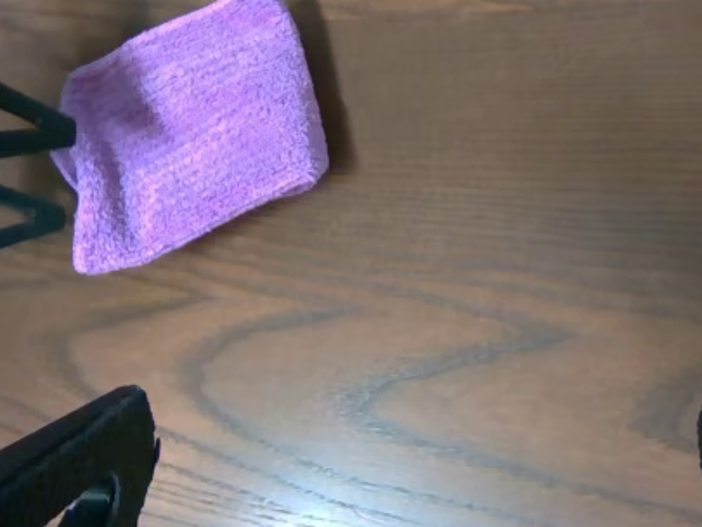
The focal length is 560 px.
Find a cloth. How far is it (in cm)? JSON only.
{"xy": [193, 110], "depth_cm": 30.9}
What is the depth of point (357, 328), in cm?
28.5
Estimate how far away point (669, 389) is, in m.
0.241
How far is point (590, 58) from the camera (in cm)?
29.8
